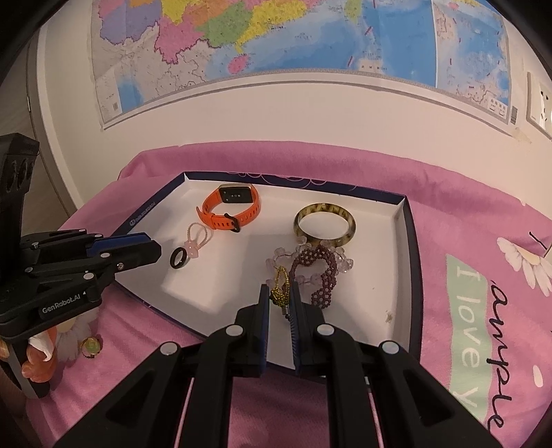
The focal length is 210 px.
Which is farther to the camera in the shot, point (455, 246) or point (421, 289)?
point (455, 246)

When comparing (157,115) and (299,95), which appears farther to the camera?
(157,115)

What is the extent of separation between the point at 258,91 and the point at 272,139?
0.082 m

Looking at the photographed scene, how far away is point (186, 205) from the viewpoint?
26.3 centimetres

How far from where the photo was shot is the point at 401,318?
12.8 cm

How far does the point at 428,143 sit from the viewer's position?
21.6cm

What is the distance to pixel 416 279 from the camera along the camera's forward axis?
12.8cm

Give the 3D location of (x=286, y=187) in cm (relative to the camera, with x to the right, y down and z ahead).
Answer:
(1.1, -5.9, 24.1)

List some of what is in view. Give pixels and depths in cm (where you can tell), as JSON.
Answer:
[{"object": "orange watch", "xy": [231, 209]}, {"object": "pink loop charm", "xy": [197, 240], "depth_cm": 21.5}, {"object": "brown bangle", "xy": [324, 224]}, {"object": "green stone ring", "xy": [90, 346]}, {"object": "black ring", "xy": [180, 258]}, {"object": "purple beaded bracelet", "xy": [319, 272]}]

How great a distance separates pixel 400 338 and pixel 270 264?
12.0cm

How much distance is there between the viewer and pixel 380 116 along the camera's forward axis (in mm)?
223

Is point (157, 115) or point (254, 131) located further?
point (157, 115)

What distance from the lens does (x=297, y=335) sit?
75 millimetres

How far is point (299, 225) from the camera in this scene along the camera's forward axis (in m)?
0.213

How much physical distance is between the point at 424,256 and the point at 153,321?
255 millimetres

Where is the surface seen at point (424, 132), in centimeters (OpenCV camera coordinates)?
(19.9, -14.3, 20.9)

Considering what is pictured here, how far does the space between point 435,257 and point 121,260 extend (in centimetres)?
26.6

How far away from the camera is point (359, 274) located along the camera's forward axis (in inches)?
6.56
